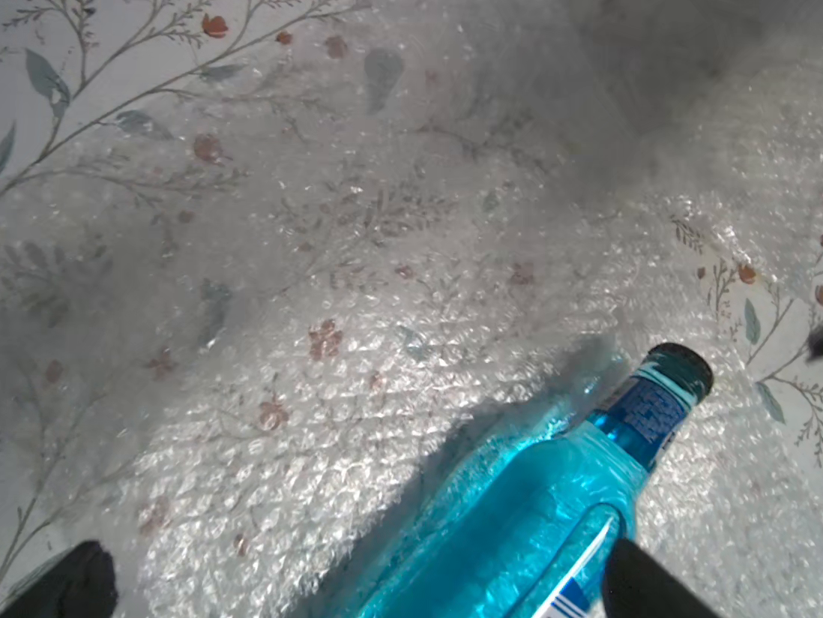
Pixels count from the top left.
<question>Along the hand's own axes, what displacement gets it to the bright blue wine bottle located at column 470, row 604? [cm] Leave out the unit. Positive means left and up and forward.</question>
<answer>[-4.0, -8.0, 4.4]</answer>
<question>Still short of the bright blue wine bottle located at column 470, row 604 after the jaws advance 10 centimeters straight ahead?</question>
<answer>no</answer>
